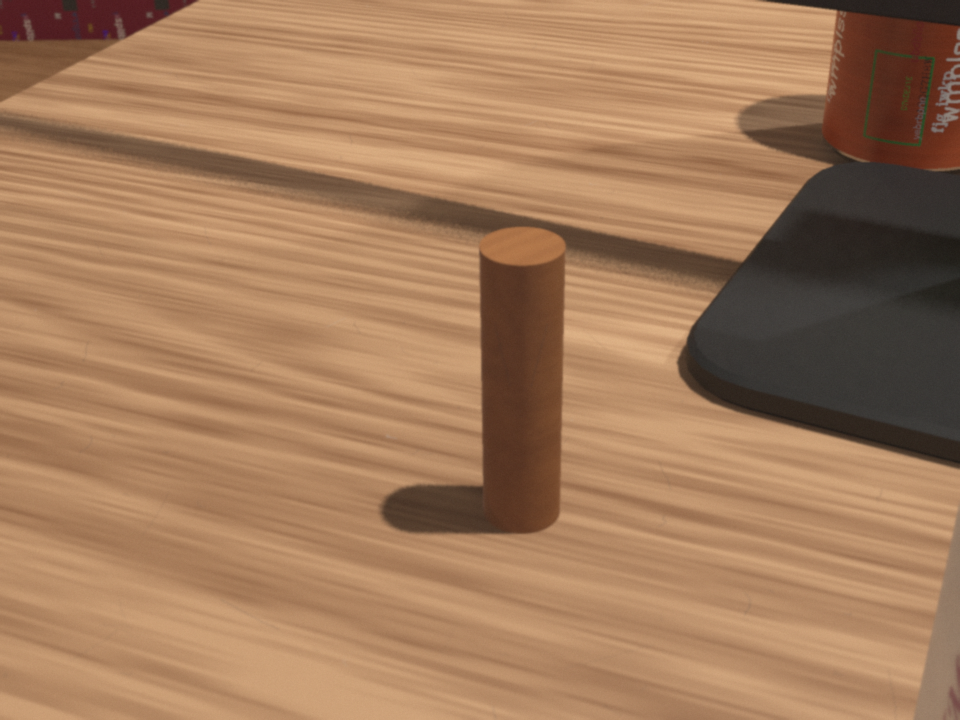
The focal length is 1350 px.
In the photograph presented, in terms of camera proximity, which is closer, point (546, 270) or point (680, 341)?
point (546, 270)

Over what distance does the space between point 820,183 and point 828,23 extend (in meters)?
0.224

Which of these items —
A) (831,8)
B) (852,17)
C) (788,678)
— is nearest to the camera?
(788,678)

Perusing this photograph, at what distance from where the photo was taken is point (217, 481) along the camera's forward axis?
34.9 centimetres

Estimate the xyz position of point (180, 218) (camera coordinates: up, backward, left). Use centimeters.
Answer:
(5.1, -48.6, 10.8)

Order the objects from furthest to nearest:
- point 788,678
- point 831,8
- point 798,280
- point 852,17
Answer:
point 852,17 → point 798,280 → point 831,8 → point 788,678

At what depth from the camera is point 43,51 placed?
3403mm

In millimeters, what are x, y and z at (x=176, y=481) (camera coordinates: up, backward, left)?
(-31, -349, 79)

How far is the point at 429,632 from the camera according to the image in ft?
0.982

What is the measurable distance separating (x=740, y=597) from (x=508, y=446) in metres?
0.063

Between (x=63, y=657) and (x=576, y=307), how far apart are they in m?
0.196

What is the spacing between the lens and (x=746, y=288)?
16.28 inches

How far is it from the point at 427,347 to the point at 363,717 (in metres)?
0.150

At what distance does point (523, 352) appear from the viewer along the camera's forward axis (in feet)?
0.990

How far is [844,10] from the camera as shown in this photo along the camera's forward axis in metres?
0.390

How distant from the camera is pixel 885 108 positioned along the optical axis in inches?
19.54

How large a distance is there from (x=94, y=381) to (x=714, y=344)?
17.9 centimetres

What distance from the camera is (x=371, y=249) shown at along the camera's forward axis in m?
0.463

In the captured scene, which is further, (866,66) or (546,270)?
(866,66)

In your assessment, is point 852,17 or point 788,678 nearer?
point 788,678

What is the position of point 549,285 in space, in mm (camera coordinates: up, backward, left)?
(16, -295, -15)

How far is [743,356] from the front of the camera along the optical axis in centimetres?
37.9

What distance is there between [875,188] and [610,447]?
17.8 cm
